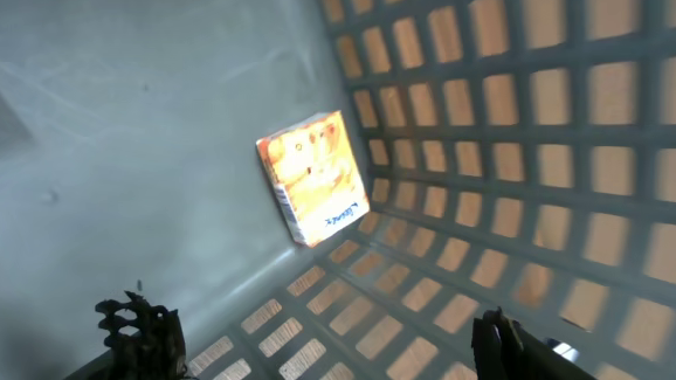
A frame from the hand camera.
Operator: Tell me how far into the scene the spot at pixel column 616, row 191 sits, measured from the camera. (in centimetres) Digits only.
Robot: 16.4
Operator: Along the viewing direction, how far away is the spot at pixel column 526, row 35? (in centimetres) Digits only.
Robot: 15.8
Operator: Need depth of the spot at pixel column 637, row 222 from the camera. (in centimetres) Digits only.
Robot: 16.3
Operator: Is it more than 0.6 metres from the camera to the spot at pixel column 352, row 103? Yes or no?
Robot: no
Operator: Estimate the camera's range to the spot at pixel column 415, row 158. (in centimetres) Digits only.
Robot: 24.0
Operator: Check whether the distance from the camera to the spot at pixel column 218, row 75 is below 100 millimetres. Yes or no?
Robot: no
